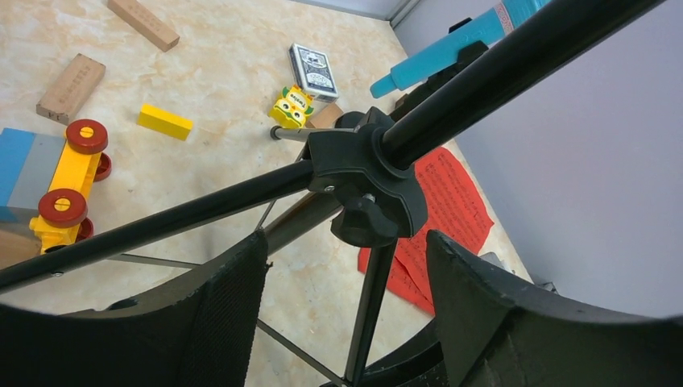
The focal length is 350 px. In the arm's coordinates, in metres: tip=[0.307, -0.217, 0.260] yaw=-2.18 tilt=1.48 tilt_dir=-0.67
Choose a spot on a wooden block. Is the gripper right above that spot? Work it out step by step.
Wooden block: at (60, 104)
Where the gripper would land: (194, 336)
Offset right in the image ≈ -0.169 m
Offset up in the image ≈ 0.175 m
Image right, in the arm's axes = (cos(yaw), sin(yaw)) = (cos(-2.18), sin(-2.18)) = (-0.572, -0.820)
Image up, in the arm's axes = (-sin(yaw), cos(yaw)) = (0.820, -0.572)
Move = offset right · image right + offset up · image up = -0.169 · (-0.572, -0.820) + 0.175 · (0.820, -0.572) = (0.240, 0.038) m
Target = tip + move = (0.307, -0.217) + (0.240, 0.038) = (0.547, -0.179) m
Length of the move = √(0.240² + 0.038²) = 0.243 m
Lined up (within 0.02 m)? 0.243 ≥ 0.02, so no
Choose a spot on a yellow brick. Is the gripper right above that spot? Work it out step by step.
Yellow brick: at (157, 120)
Where the gripper would land: (194, 336)
Offset right in the image ≈ -0.093 m
Offset up in the image ≈ 0.195 m
Image right, in the arm's axes = (cos(yaw), sin(yaw)) = (cos(-2.18), sin(-2.18)) = (-0.572, -0.820)
Image up, in the arm's axes = (-sin(yaw), cos(yaw)) = (0.820, -0.572)
Move = offset right · image right + offset up · image up = -0.093 · (-0.572, -0.820) + 0.195 · (0.820, -0.572) = (0.213, -0.035) m
Target = tip + move = (0.307, -0.217) + (0.213, -0.035) = (0.520, -0.252) m
Length of the move = √(0.213² + (-0.035)²) = 0.216 m
Lined up (within 0.02 m)? 0.216 ≥ 0.02, so no
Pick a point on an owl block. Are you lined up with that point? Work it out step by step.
Owl block: at (292, 109)
Where the gripper would land: (194, 336)
Offset right in the image ≈ 0.053 m
Offset up in the image ≈ 0.302 m
Image right, in the arm's axes = (cos(yaw), sin(yaw)) = (cos(-2.18), sin(-2.18)) = (-0.572, -0.820)
Image up, in the arm's axes = (-sin(yaw), cos(yaw)) = (0.820, -0.572)
Move = offset right · image right + offset up · image up = 0.053 · (-0.572, -0.820) + 0.302 · (0.820, -0.572) = (0.217, -0.216) m
Target = tip + move = (0.307, -0.217) + (0.217, -0.216) = (0.524, -0.433) m
Length of the move = √(0.217² + (-0.216)²) = 0.306 m
Lined up (within 0.02 m)? 0.306 ≥ 0.02, so no
